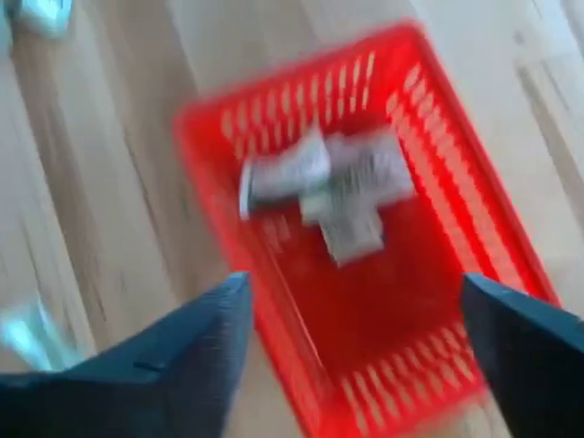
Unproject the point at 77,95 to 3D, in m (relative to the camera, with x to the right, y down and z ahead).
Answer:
(-0.117, -0.068, 0.224)

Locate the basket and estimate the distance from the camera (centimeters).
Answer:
(403,285), 20.5 centimeters

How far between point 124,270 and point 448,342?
16.9 cm

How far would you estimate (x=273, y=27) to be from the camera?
0.752 ft

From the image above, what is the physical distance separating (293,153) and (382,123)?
5.4 centimetres

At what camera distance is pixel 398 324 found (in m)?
0.203

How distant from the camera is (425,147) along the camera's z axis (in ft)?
0.627

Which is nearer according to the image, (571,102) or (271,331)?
(271,331)

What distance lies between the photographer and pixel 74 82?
0.225 m

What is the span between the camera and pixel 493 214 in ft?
0.534

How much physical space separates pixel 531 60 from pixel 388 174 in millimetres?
120

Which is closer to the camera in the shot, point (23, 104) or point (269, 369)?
point (269, 369)

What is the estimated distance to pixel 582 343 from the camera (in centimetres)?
6.3

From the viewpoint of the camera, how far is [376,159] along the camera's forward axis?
204 millimetres

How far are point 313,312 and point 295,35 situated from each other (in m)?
0.156

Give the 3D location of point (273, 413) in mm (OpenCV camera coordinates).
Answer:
(-9, 99, 200)

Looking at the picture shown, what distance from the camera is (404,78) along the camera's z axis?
0.607 ft

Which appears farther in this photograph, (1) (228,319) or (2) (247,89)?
(2) (247,89)
